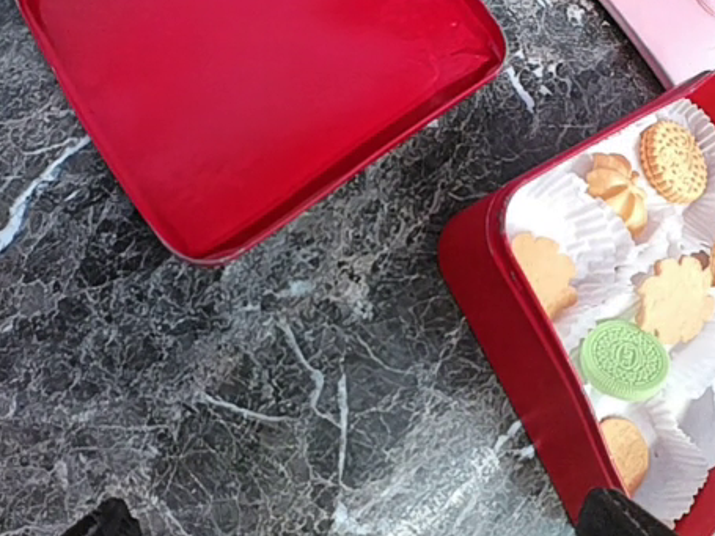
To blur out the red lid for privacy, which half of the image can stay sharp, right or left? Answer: Right
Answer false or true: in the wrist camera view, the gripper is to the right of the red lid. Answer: True
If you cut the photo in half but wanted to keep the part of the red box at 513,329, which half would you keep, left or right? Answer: Right
